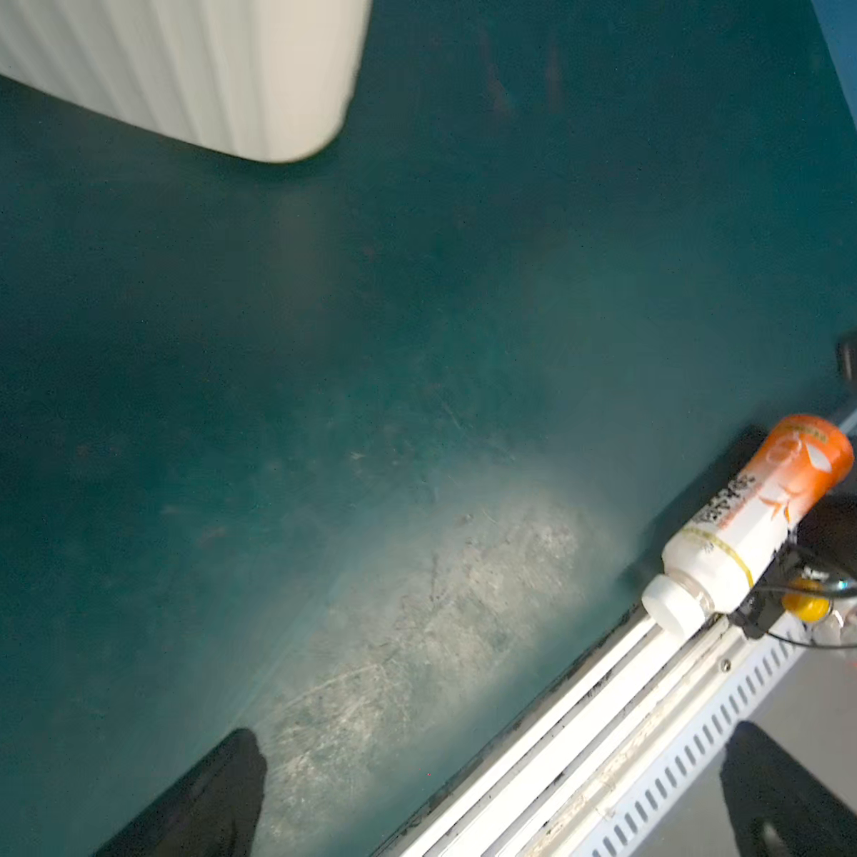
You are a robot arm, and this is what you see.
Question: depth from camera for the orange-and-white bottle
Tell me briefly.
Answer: Roughly 331 mm.

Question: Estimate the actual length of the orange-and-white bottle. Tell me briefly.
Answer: It measures roughly 196 mm.

